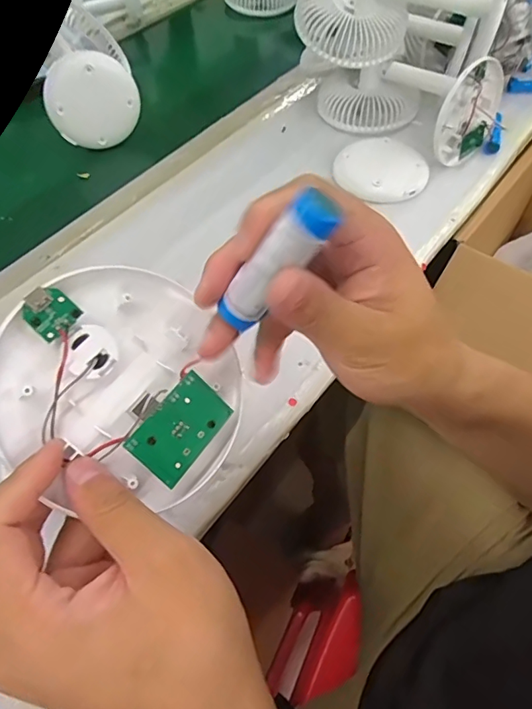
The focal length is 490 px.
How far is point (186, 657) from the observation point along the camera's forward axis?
167 millimetres

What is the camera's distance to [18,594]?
0.521ft

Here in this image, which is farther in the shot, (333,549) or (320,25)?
(333,549)

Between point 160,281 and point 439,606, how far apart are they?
0.347 metres

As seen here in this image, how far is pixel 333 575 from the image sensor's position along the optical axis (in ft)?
2.719

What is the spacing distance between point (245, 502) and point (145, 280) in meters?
1.004

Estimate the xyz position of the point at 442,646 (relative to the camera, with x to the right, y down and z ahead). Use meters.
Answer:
(0.127, 0.210, 0.355)

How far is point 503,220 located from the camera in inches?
31.93

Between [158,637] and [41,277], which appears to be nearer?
[158,637]

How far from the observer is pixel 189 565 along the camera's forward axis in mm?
180

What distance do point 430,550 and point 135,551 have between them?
1.454ft

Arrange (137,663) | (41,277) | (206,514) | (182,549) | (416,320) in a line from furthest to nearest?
(41,277), (206,514), (416,320), (182,549), (137,663)

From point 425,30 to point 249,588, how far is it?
41.49 inches

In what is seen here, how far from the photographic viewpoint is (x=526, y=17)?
22.84 inches

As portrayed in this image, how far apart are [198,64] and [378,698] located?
1.080 meters

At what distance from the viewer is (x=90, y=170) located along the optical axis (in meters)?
0.652

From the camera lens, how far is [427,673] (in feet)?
1.130

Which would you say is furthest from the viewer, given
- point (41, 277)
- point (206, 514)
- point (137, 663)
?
point (41, 277)

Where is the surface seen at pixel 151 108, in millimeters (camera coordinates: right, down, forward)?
(-209, -448, 899)

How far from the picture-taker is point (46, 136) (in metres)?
0.629

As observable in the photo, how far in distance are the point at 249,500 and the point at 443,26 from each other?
3.180 ft

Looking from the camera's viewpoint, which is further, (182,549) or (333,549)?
(333,549)

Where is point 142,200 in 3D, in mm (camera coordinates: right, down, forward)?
(-140, -175, 562)
